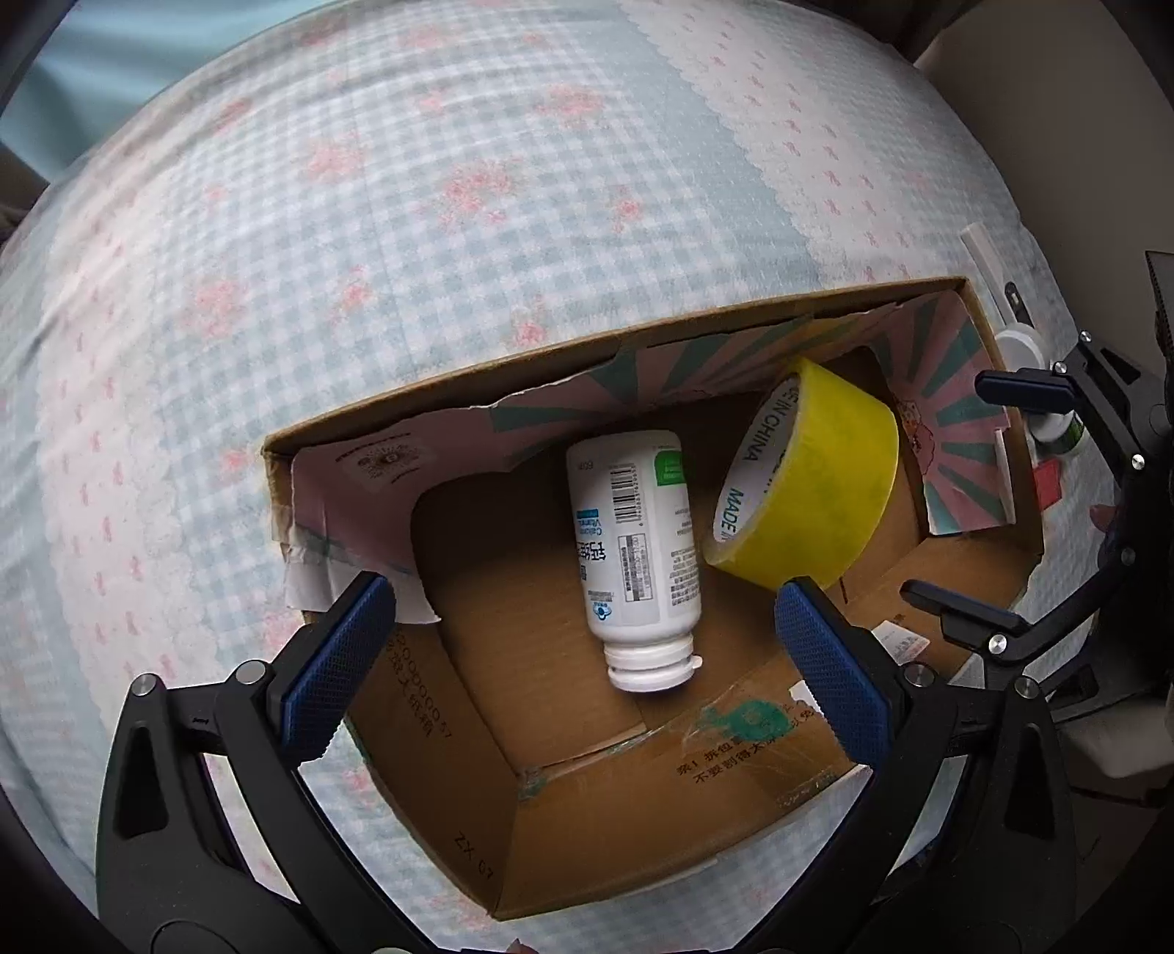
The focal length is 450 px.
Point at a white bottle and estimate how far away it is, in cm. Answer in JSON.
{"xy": [629, 498], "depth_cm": 17.0}
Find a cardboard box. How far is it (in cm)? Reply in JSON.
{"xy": [548, 787], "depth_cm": 16.4}
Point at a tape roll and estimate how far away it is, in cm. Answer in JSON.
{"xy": [813, 472], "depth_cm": 13.9}
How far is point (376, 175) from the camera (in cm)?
21.8
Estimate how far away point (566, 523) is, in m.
0.205
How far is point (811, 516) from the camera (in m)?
0.138
